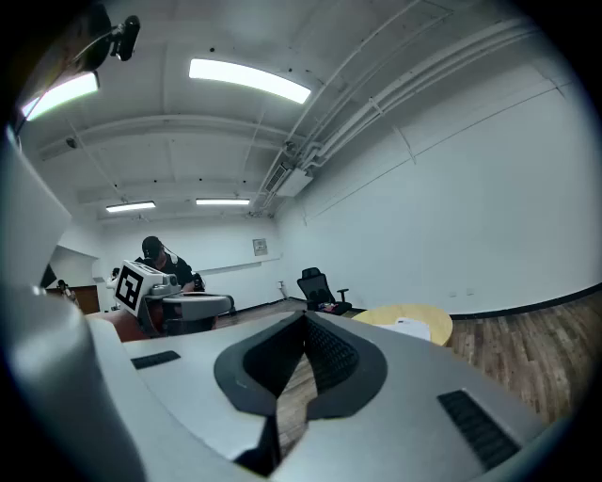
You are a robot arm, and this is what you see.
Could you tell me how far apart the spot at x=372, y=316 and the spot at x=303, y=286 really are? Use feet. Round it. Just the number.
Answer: 5
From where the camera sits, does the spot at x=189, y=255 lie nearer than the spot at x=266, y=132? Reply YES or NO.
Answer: NO
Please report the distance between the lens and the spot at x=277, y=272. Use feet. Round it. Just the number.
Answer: 16
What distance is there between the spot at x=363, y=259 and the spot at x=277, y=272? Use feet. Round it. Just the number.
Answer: 11
